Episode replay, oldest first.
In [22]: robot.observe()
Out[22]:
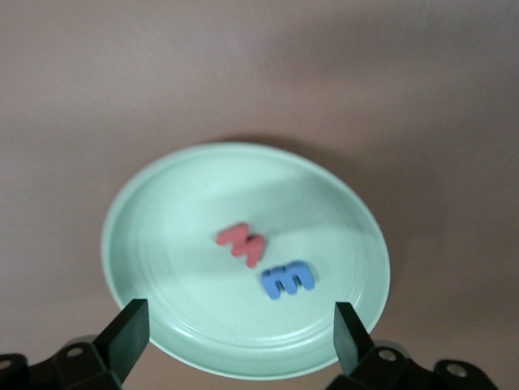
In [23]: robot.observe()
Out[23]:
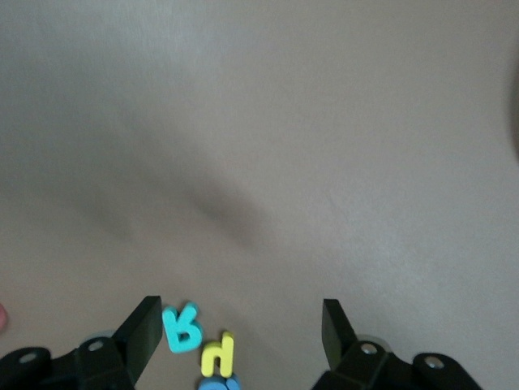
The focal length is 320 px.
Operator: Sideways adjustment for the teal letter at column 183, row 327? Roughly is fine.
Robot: 5 centimetres to the left
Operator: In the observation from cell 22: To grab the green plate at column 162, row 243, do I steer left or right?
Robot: left
